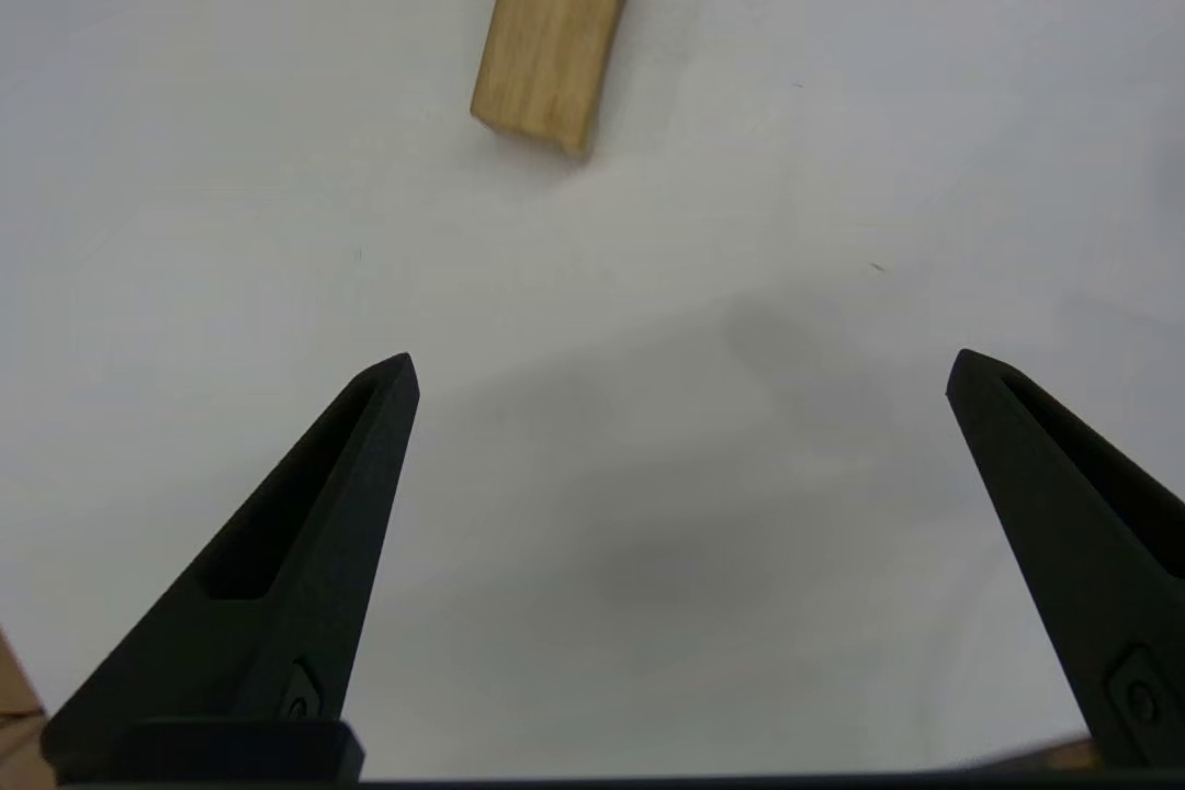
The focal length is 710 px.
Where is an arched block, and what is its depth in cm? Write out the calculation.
Position in the image: (545, 70)
Edges: (483, 51), (603, 80)
Span in pixels = √((603 − 483)² + (80 − 51)²) = 123 px
Actual span ≈ 2.9 cm
Depth = focal length × actual span ÷ span in pixels = 710 × 2.9 ÷ 123 = 16.7 cm
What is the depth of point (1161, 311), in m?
0.206
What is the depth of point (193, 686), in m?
0.063
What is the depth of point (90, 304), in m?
0.211
